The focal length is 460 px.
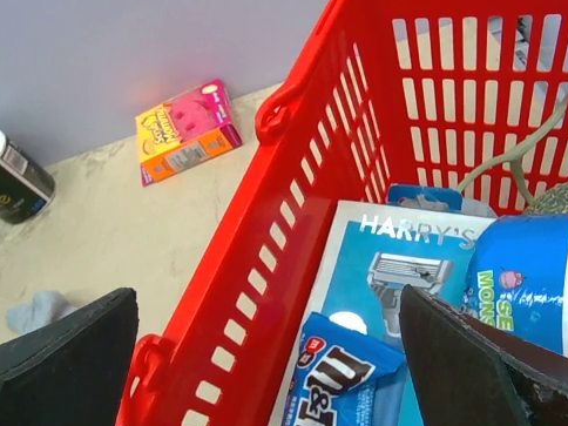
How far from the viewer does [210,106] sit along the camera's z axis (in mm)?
626

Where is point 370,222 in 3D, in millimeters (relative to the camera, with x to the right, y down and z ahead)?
(58, 7, 314)

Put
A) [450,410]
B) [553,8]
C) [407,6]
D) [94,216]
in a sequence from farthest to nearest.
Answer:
[94,216], [407,6], [553,8], [450,410]

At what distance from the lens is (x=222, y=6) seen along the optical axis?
1.911ft

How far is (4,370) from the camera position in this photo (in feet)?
0.253

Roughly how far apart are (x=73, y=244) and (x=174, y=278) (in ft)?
0.595

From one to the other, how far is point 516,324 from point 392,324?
3.17 inches

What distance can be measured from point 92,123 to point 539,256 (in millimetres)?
641

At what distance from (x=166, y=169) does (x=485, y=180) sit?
39.7 cm

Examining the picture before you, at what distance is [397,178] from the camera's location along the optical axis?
0.435 m

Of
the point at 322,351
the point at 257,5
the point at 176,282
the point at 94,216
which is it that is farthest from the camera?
the point at 94,216

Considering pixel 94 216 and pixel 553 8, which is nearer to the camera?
pixel 553 8

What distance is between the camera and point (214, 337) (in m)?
0.230

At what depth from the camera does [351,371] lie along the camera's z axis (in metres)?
0.255

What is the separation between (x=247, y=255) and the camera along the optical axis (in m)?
0.248

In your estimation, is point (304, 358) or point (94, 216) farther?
point (94, 216)

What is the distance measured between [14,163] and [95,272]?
0.203 m

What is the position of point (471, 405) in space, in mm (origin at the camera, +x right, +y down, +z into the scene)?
(39, 40, 95)

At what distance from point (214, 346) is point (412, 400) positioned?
11.6 centimetres

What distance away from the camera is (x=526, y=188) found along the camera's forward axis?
1.217ft

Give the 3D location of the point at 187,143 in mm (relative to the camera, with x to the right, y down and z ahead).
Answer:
(-125, -89, 599)

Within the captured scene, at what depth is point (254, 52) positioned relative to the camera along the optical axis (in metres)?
0.636
